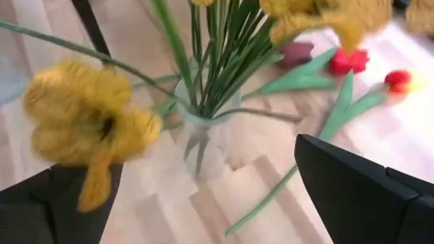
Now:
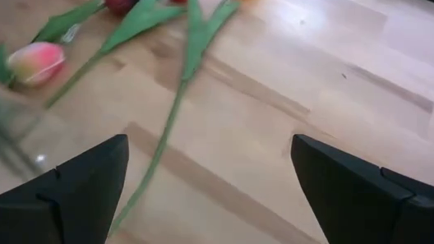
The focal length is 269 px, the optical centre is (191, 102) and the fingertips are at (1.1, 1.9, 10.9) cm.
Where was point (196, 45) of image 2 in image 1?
[336, 119]
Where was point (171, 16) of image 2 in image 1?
[323, 86]
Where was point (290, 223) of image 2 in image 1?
out of view
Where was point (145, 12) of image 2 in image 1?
[306, 75]
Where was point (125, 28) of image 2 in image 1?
[285, 81]
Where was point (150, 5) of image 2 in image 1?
[311, 70]
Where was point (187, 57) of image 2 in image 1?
[325, 125]
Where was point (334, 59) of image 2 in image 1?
out of view
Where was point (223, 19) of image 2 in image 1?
[366, 106]
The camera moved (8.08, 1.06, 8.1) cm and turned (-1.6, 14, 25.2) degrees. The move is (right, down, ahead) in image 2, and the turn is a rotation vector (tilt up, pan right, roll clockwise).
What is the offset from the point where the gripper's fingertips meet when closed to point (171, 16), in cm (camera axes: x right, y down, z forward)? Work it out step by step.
Same point in image 1: (323, 86)
Lens distortion: small
Without the rotation = (323, 86) rotated by (1.6, -14, -25.2) degrees = (232, 43)
Parallax in x = 232 − 171 = 61 px
Pixels from centre = 232 − 191 = 41 px
Depth = (focal length × move right − pixels from centre × move ahead) ÷ parallax = (269 × 8.08 − 41 × 8.1) ÷ 61 = (2173.52 − 332.1) ÷ 61 = 1841.42 ÷ 61 = 30.2 cm
Right of the camera = (x − centre x) × depth ÷ focal length = (171 − 191) × 30.2 ÷ 269 = -2.2 cm
Down from the camera = (y − centre y) × depth ÷ focal length = (16 − 102) × 30.2 ÷ 269 = -9.7 cm
From the fingertips = (right, down, depth) − fingertips = (-2.2, -9.7, 30.2) − (1.1, 1.9, 10.9) = (-3.3, -11.6, 19.3) cm
Between the fingers? no
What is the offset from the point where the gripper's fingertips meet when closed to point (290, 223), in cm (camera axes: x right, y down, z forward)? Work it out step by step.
Same point in image 1: out of view, so can't triangulate
Depth ≈ 21.1 cm
Right of the camera ≈ 7.9 cm
Down from the camera ≈ 9.6 cm
From the fingertips = (right, down, depth) − fingertips = (7.9, 9.6, 21.1) − (1.1, 1.9, 10.9) = (6.8, 7.7, 10.2) cm
Between the fingers? no
